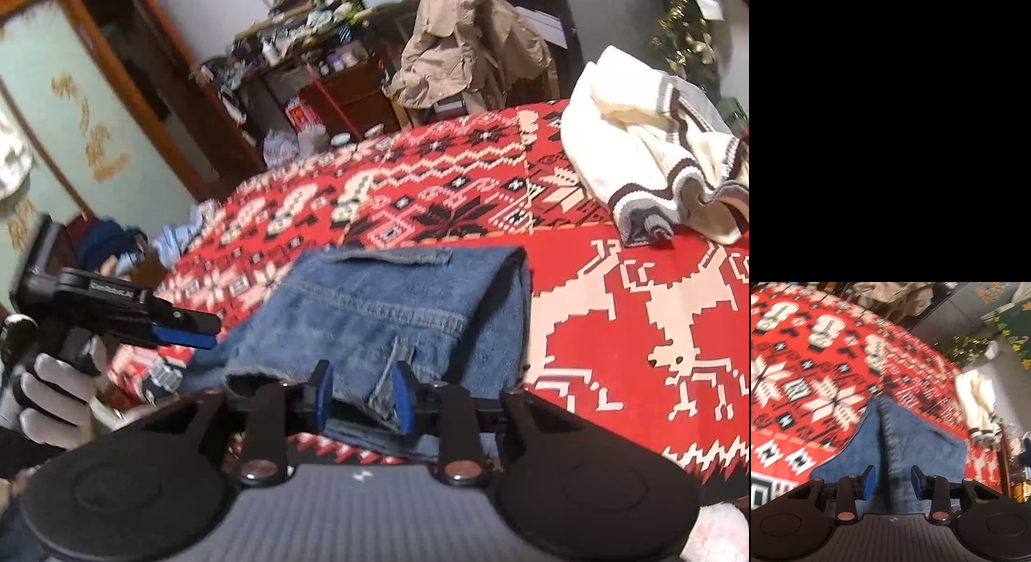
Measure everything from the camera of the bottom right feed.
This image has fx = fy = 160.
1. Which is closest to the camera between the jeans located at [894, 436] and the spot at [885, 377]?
jeans located at [894, 436]
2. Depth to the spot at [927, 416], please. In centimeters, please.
36.3
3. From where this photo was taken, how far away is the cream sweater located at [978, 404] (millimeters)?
491
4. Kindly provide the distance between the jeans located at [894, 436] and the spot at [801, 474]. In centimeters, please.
14.1
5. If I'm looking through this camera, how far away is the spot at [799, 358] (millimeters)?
227
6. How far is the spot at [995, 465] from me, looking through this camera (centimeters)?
51.3
